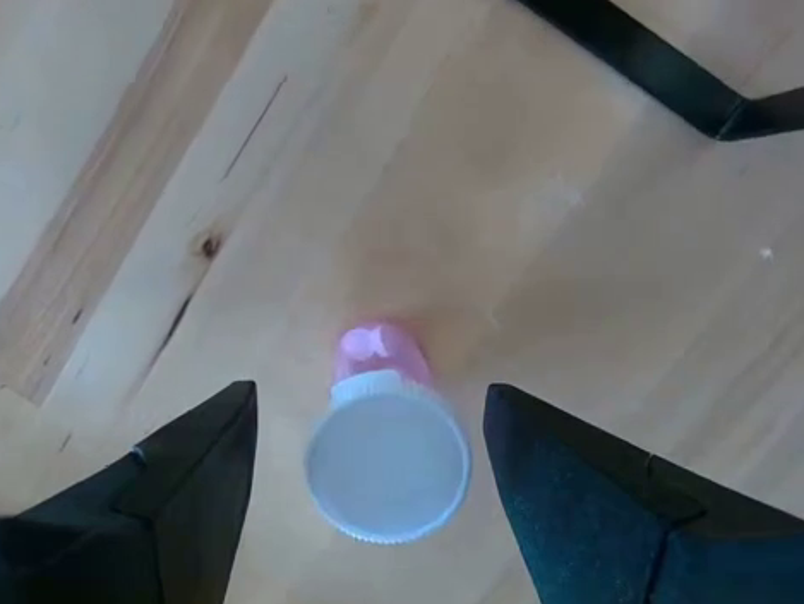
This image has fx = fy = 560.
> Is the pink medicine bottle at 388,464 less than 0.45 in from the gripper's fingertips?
no
